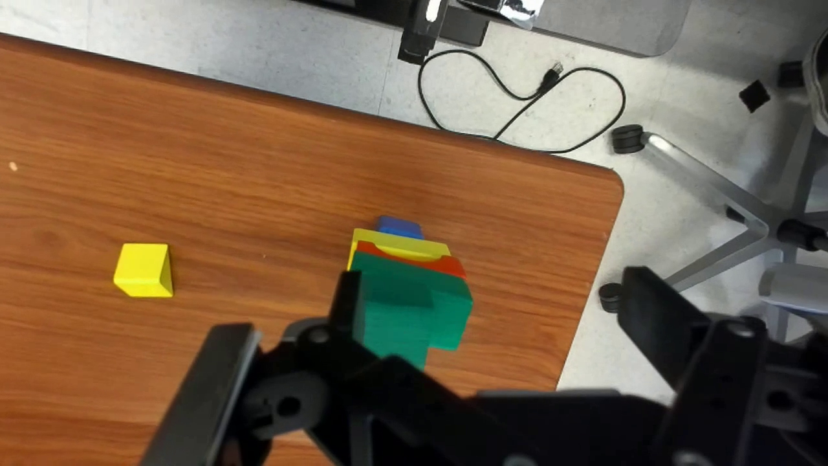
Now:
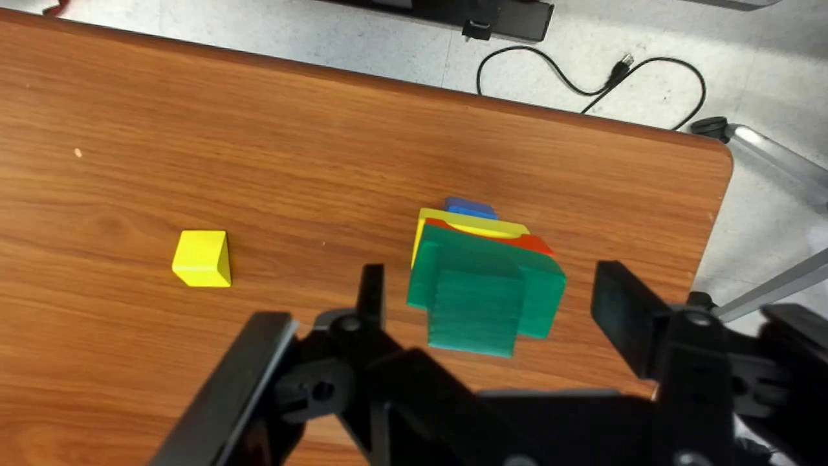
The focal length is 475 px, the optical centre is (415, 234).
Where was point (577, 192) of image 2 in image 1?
[494, 213]
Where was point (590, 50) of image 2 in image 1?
[524, 57]
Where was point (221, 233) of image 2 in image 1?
[163, 246]
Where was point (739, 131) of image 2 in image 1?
[652, 139]
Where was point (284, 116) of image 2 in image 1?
[227, 138]
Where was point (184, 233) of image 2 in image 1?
[125, 246]
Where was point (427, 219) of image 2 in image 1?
[359, 241]
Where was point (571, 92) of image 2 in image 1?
[506, 96]
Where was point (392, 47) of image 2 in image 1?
[334, 44]
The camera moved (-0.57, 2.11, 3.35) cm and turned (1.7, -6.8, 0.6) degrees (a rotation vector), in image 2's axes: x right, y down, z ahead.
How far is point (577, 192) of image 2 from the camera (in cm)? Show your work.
Same point in image 1: (494, 213)
Lens distortion: small
Corrected for the turn = (494, 213) rotated by (-1.7, 6.8, -0.6) degrees = (553, 226)
Shift in y = 226 - 192 = 34 px
Pixels from centre = 226 - 234 = -8 px
Depth = (focal length * move down - pixels from centre * move ahead) / shift = (475 * 2.11 - (-8) * 3.35) / 34 = (1002.25 - (-26.8)) / 34 = 1029.05 / 34 = 30.3 cm
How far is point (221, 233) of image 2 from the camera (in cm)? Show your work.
Same point in image 1: (163, 246)
Lens distortion: small
Corrected for the turn = (163, 246) rotated by (-1.7, 6.8, -0.6) degrees = (231, 261)
Shift in y = 261 - 233 = 28 px
Pixels from centre = 261 - 234 = 27 px
Depth = (focal length * move down - pixels from centre * move ahead) / shift = (475 * 2.11 - 27 * 3.35) / 28 = (1002.25 - 90.45) / 28 = 911.8 / 28 = 32.6 cm
